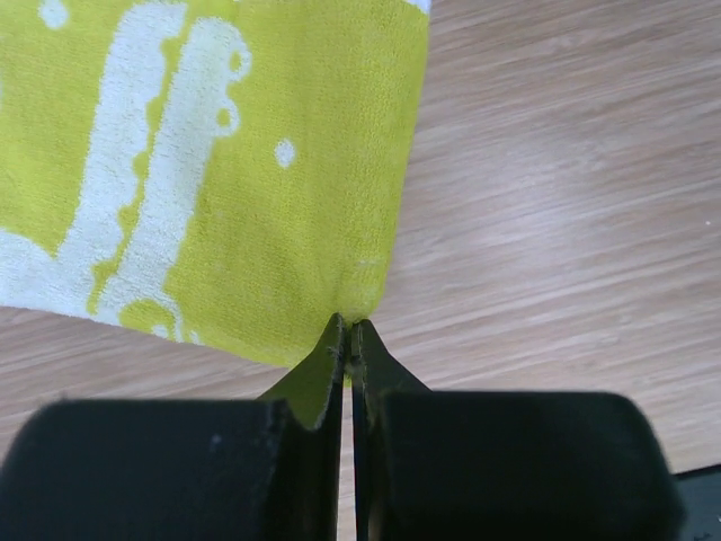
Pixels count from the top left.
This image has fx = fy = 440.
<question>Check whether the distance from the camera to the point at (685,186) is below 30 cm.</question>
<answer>Yes</answer>
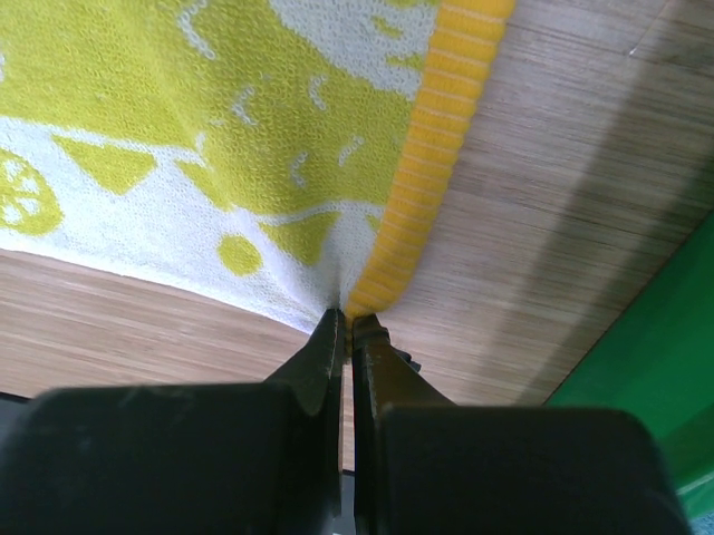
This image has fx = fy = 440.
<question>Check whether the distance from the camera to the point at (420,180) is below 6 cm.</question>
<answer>No</answer>
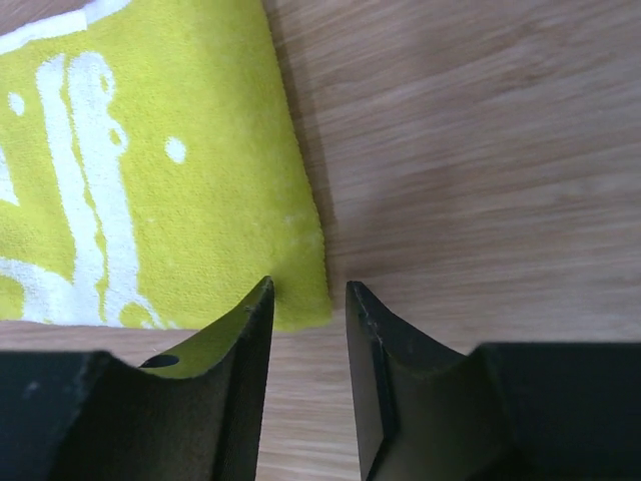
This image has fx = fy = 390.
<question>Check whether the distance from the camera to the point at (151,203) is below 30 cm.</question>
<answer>Yes</answer>
